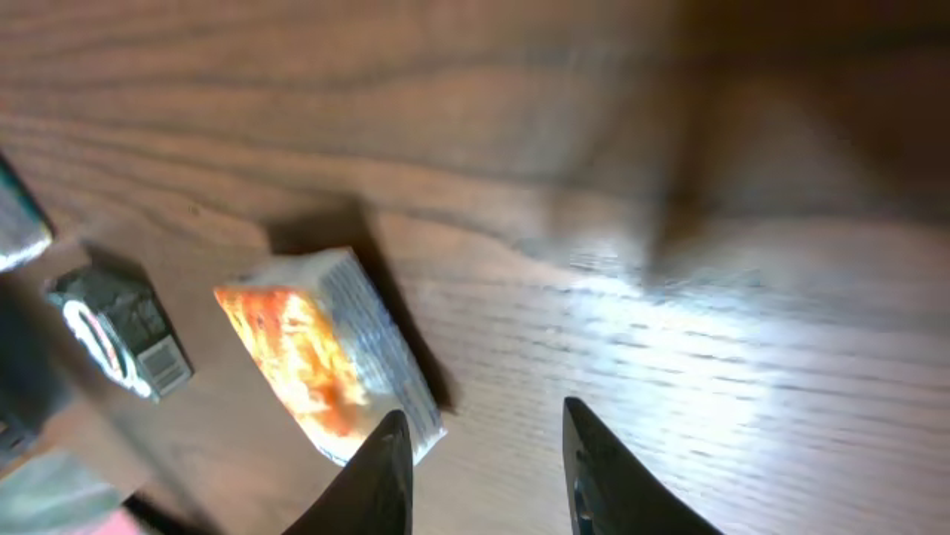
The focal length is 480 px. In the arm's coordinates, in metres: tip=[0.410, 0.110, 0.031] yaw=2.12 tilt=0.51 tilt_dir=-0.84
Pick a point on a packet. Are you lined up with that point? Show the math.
Packet: at (312, 321)
Going straight down, the gripper lands at: (550, 324)
Gap right in the picture ≈ -0.062 m
Gap up in the picture ≈ -0.004 m
Picture right, in the arm's axes = (cos(yaw), sin(yaw)) = (cos(2.12), sin(2.12)) = (-0.522, 0.853)
Picture up, in the arm's axes = (-sin(yaw), cos(yaw)) = (-0.853, -0.522)
Move = gap right · picture right + gap up · picture up = -0.062 · (-0.522, 0.853) + (-0.004) · (-0.853, -0.522) = (0.036, -0.051) m
Goal = tip + move = (0.410, 0.110) + (0.036, -0.051) = (0.446, 0.059) m
Length of the move = √(0.036² + (-0.051)²) = 0.062 m
Lined up (within 0.02 m)? 0.062 ≥ 0.02, so no
